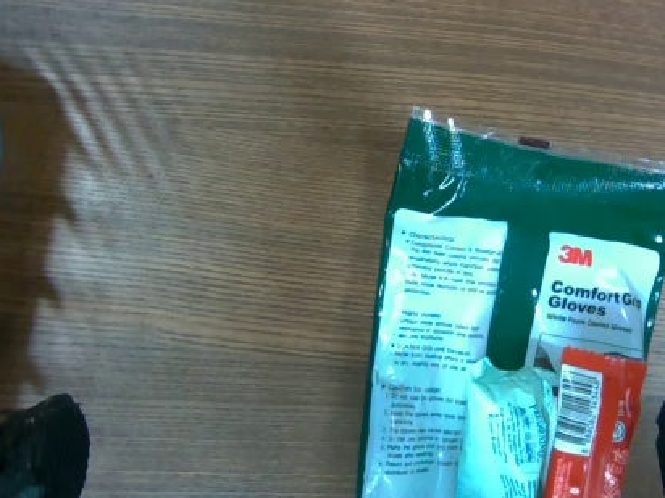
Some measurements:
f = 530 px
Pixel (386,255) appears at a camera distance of 23.2cm.
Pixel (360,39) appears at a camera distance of 24.8cm.
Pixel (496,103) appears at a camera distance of 24.8cm.
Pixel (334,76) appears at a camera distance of 24.7cm.
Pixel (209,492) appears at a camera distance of 24.1cm.
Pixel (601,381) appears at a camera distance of 9.1cm.
